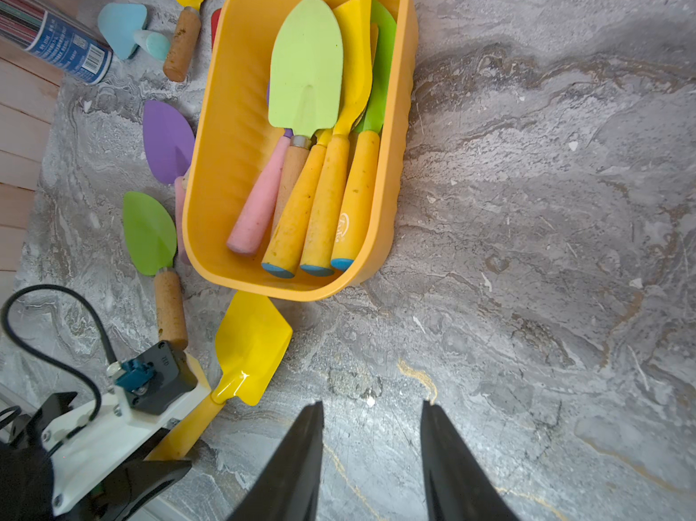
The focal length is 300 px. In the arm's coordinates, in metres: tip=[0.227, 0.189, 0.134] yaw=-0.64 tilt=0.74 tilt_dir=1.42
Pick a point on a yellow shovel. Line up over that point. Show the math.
Yellow shovel: at (252, 348)
Going straight down, the gripper lands at: (447, 359)
Error right in the picture ≈ -0.153 m
Error up in the picture ≈ 0.002 m
Picture right, in the arm's axes = (cos(yaw), sin(yaw)) = (cos(-0.64), sin(-0.64)) = (0.802, -0.597)
Picture up, in the arm's axes = (-sin(yaw), cos(yaw)) = (0.597, 0.802)
Move = error right × picture right + error up × picture up = -0.153 × (0.802, -0.597) + 0.002 × (0.597, 0.802) = (-0.122, 0.093) m
Target = tip + move = (0.227, 0.189) + (-0.122, 0.093) = (0.105, 0.282) m
Length of the move = √((-0.122)² + 0.093²) = 0.153 m
Lined up to begin with (within 0.02 m)? 0.153 ≥ 0.02, so no
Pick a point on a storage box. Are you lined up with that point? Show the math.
Storage box: at (209, 181)
Going straight down, the gripper lands at: (447, 359)
Error right in the picture ≈ -0.173 m
Error up in the picture ≈ 0.125 m
Picture right, in the arm's axes = (cos(yaw), sin(yaw)) = (cos(-0.64), sin(-0.64)) = (0.802, -0.597)
Picture up, in the arm's axes = (-sin(yaw), cos(yaw)) = (0.597, 0.802)
Move = error right × picture right + error up × picture up = -0.173 × (0.802, -0.597) + 0.125 × (0.597, 0.802) = (-0.064, 0.204) m
Target = tip + move = (0.227, 0.189) + (-0.064, 0.204) = (0.163, 0.393) m
Length of the move = √((-0.064)² + 0.204²) = 0.214 m
Lined up (within 0.02 m)? 0.214 ≥ 0.02, so no
